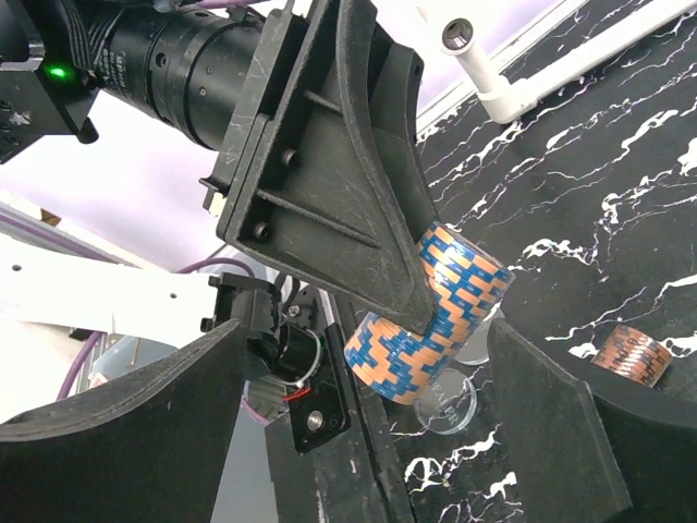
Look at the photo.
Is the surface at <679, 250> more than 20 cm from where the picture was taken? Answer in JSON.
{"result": true}
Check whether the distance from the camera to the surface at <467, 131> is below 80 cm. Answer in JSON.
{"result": true}
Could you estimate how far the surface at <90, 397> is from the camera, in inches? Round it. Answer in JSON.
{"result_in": 4}
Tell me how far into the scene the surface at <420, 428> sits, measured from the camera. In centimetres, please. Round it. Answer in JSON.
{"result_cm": 42}
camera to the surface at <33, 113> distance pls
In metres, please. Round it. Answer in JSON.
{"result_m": 0.22}
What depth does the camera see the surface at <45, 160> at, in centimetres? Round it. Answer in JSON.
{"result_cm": 63}
